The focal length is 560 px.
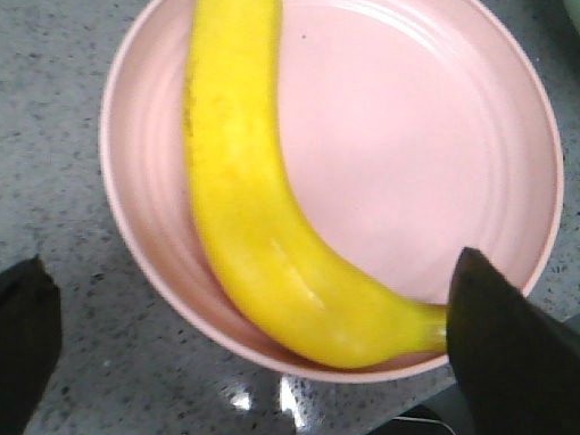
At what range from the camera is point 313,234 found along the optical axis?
7.85 inches

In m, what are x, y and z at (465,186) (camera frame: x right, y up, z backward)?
(0.081, 0.015, -0.261)

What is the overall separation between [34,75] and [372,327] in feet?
0.574

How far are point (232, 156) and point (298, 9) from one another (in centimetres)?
10.7

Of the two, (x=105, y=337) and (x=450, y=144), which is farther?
(x=450, y=144)

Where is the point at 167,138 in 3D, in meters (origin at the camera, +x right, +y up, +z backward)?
(-0.052, 0.034, -0.235)

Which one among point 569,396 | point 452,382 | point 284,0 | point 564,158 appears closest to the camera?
point 569,396

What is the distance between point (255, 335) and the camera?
211 millimetres

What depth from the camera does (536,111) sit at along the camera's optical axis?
25.6 cm

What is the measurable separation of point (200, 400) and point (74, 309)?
0.060 meters

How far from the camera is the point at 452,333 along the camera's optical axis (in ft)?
0.341

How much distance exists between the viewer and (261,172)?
0.635ft

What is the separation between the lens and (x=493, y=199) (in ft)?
0.850

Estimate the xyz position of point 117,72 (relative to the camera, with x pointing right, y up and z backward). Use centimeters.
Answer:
(-6.8, 5.7, -21.6)

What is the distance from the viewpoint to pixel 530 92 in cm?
25.7

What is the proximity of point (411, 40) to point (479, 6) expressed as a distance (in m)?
0.034

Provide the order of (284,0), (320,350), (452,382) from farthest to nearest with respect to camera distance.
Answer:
(284,0), (452,382), (320,350)

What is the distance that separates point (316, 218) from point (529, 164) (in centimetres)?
10.0

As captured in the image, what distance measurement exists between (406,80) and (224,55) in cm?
10.5

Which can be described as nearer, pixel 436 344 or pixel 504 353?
pixel 504 353

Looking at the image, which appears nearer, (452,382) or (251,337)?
(251,337)

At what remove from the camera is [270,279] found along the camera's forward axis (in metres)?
0.189

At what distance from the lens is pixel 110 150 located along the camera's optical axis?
0.209 m
